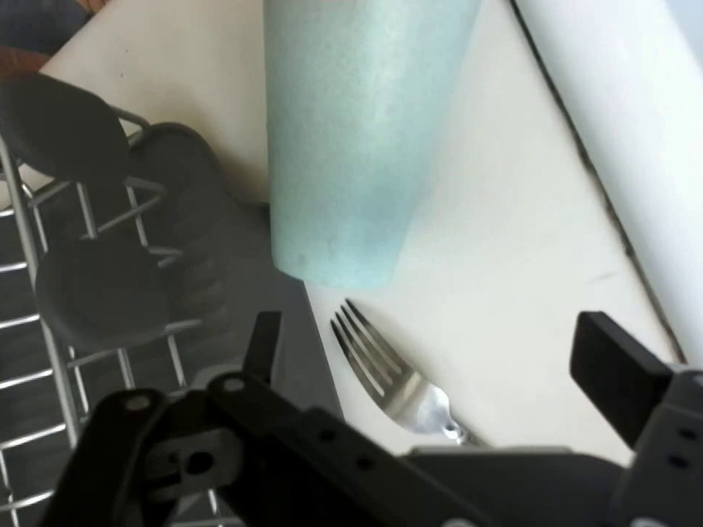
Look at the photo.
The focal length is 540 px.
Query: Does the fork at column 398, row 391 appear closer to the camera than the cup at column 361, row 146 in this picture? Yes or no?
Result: No.
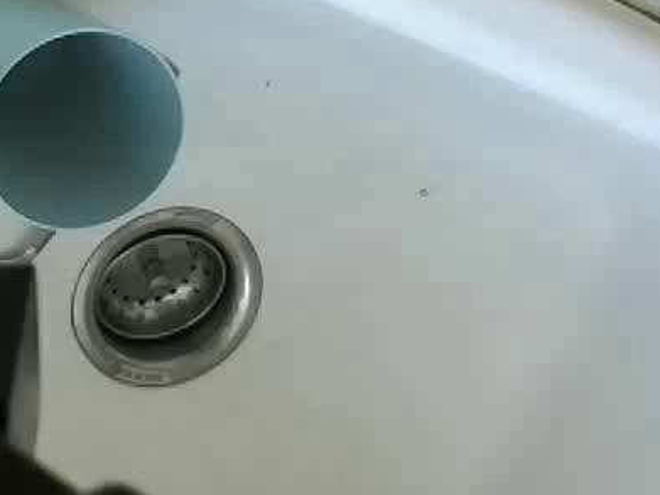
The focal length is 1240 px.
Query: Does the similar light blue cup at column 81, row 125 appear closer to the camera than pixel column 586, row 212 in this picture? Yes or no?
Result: Yes.
